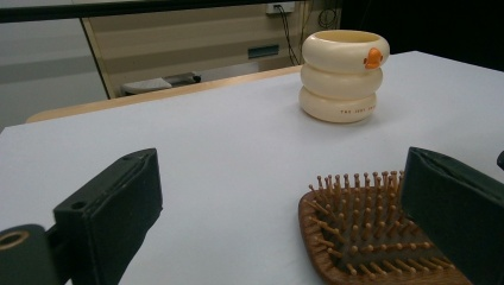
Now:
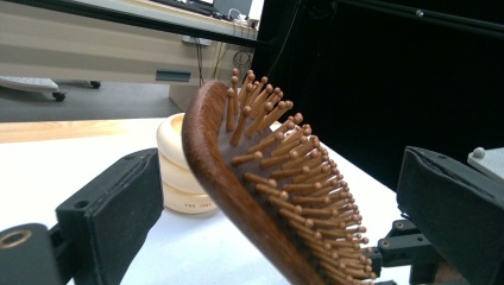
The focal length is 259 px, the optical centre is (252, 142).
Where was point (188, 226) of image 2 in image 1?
[346, 132]
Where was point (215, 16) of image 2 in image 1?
out of view
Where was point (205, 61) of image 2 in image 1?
[291, 29]
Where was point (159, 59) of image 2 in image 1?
[249, 38]
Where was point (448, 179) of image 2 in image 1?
on the gripper
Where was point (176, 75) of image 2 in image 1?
[266, 50]
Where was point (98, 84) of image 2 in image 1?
[199, 78]
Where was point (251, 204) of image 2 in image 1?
moved
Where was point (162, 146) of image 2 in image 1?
[313, 57]
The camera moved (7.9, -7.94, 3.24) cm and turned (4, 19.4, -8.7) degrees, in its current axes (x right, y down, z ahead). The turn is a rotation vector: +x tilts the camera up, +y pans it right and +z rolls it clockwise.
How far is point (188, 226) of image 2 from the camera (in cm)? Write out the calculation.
In image 1: (346, 132)
Lens distortion: small
Without the rotation = (346, 132) rotated by (-4, -19.4, 8.7) degrees = (254, 157)
Disparity in y = 157 - 226 = -69 px
Pixels from centre = 157 - 142 = 15 px
Depth = (focal length * move down - pixels from centre * move ahead) / disparity = (259 * (-7.94) - 15 * 3.24) / (-69) = (-2056.46 - 48.6) / (-69) = -2105.06 / (-69) = 30.5 cm
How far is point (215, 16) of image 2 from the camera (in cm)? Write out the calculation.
In image 1: out of view, so can't triangulate
Depth by eye ~ 160.4 cm
